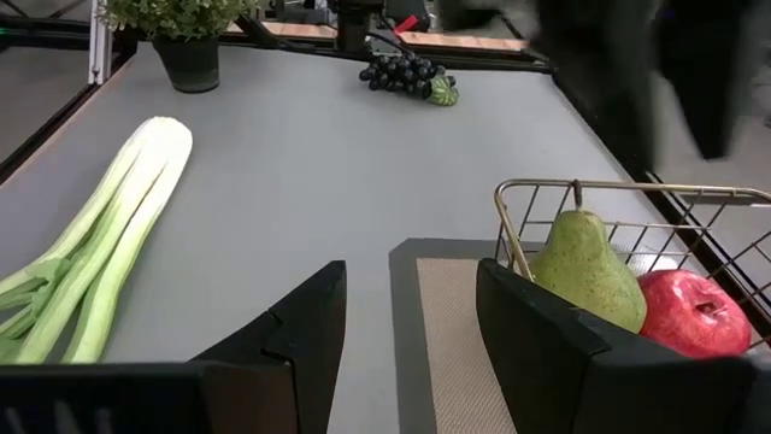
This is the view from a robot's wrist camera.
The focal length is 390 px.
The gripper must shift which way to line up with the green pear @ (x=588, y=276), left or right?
right
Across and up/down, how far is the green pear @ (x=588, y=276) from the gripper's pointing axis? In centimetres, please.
12.3cm right, 7.1cm down
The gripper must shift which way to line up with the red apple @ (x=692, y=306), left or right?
right
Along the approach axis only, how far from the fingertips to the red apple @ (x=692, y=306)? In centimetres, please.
13.3cm
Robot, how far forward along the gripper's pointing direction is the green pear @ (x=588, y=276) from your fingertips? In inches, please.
5.1in
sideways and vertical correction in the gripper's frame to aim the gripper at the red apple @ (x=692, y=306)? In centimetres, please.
20.2cm right, 9.7cm down
